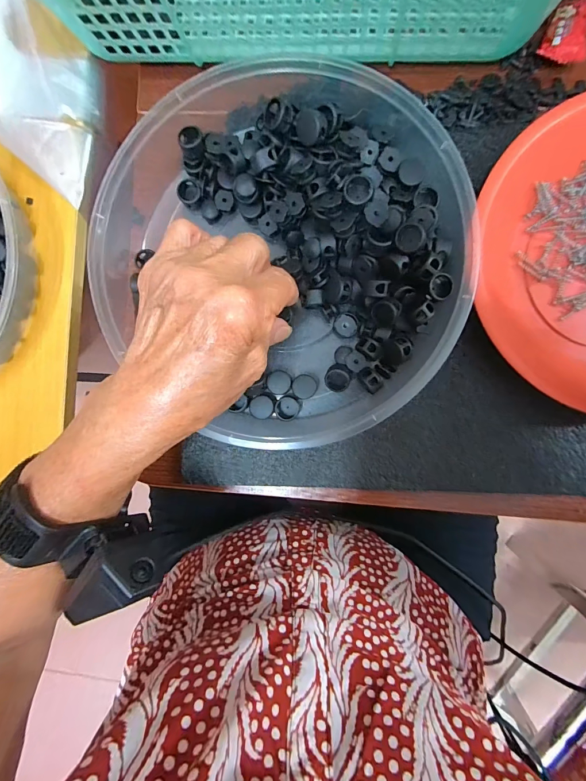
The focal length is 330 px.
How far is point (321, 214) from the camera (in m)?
0.199
